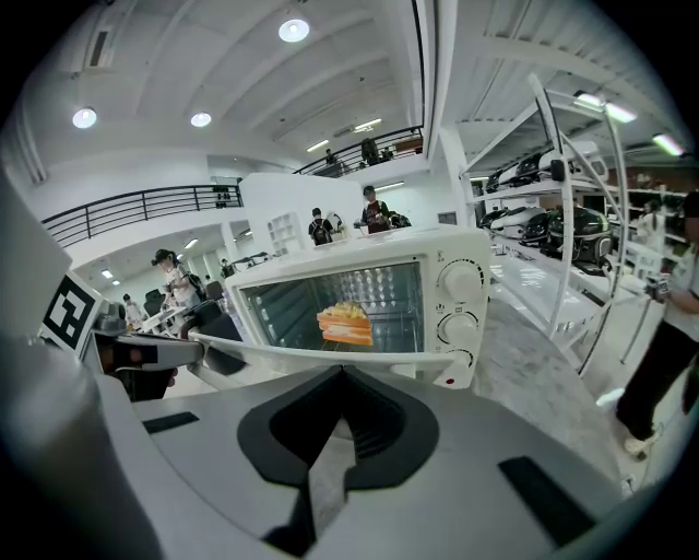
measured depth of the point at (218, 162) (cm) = 370
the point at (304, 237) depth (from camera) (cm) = 408
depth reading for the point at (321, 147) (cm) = 455
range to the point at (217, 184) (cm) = 387
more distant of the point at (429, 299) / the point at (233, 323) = point at (233, 323)
